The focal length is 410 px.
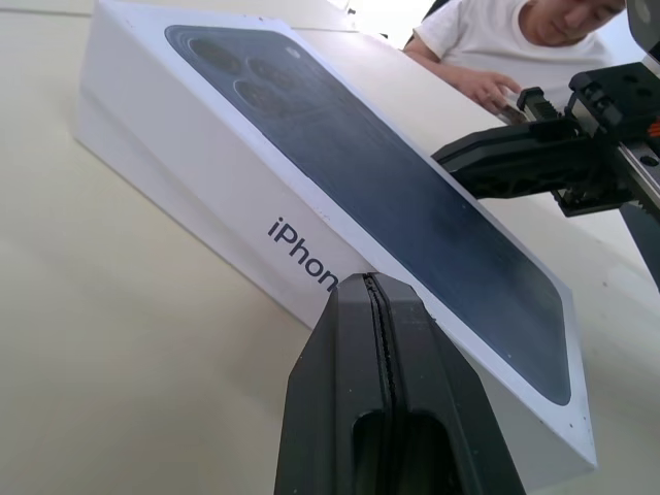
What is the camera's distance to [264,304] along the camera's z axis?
0.120 metres

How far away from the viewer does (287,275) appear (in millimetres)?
113

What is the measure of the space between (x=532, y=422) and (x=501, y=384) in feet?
0.047

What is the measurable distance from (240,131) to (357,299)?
54 mm

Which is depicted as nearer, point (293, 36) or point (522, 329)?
point (522, 329)

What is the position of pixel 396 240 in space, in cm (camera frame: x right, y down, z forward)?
(1.9, -0.2, 11.4)

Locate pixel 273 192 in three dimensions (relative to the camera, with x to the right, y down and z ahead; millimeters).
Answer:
(-14, -15, 103)

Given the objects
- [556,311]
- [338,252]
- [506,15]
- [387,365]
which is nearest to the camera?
[387,365]

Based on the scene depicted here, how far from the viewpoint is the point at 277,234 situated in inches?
4.25

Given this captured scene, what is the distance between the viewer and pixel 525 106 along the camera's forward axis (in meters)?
0.206

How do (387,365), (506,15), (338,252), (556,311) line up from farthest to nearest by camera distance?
(506,15)
(556,311)
(338,252)
(387,365)

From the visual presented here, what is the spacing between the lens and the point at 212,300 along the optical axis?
0.368ft

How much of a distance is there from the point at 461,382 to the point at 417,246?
2.33 inches

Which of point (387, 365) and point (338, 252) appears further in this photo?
point (338, 252)

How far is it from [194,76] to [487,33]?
0.989 metres

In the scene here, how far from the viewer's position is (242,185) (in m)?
0.107

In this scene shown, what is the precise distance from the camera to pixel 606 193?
7.12 inches

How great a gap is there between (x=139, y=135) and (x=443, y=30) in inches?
38.64

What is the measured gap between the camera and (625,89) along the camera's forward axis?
0.524 ft

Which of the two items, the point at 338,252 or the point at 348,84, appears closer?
the point at 338,252

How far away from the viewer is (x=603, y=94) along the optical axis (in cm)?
15.9

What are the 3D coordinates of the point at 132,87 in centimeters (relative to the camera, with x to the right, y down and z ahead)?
(-5.4, -4.5, 11.0)

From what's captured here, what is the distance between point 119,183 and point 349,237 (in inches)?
3.06
